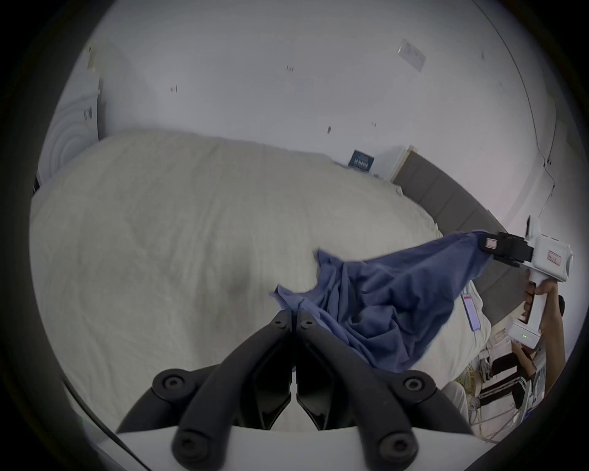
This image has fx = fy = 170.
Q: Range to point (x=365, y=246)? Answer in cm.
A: I'd estimate 47.1 centimetres.
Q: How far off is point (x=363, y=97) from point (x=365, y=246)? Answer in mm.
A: Estimated: 952 millimetres.
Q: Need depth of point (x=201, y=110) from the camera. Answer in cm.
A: Depth: 73.6 centimetres.
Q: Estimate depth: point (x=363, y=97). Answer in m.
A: Maybe 0.784 metres.
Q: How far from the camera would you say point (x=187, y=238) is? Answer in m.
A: Roughly 0.307 metres.
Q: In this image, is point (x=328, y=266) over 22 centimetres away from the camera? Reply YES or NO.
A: YES
